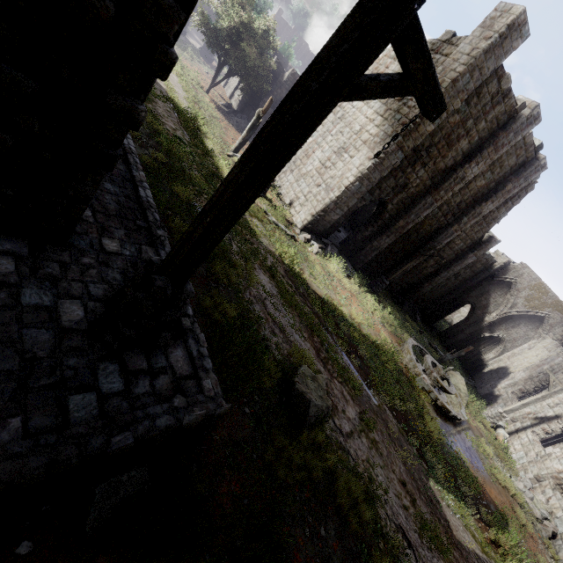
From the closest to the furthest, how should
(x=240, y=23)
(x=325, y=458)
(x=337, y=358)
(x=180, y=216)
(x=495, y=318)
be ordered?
(x=325, y=458), (x=180, y=216), (x=337, y=358), (x=240, y=23), (x=495, y=318)

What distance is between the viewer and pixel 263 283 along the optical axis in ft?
29.0

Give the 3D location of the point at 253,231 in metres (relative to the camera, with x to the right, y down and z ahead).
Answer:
(-1.09, -1.95, 11.07)

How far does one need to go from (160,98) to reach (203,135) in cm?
262

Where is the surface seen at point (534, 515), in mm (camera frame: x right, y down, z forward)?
(10669, 9890, 11875)

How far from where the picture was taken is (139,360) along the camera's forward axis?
12.8ft

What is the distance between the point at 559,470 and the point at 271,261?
17414 millimetres

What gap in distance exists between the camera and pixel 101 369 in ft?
11.5

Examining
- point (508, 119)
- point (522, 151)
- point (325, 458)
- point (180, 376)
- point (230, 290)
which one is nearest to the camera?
point (180, 376)

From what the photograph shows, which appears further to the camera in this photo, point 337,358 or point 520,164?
point 520,164

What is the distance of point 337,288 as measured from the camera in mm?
13812

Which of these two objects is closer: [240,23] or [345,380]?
[345,380]

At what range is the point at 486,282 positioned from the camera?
26453mm

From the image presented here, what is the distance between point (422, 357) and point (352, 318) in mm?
5573

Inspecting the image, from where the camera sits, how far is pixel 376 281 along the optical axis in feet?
62.4

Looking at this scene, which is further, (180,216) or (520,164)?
(520,164)

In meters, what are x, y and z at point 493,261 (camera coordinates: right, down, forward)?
(18.95, -1.77, 25.11)

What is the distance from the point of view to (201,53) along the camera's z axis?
39.0 metres

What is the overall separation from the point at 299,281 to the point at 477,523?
370 inches

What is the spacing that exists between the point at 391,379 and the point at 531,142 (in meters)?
16.3

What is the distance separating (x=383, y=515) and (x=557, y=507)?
13124 mm

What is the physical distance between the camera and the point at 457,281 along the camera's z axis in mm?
26094

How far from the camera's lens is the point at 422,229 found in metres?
19.2
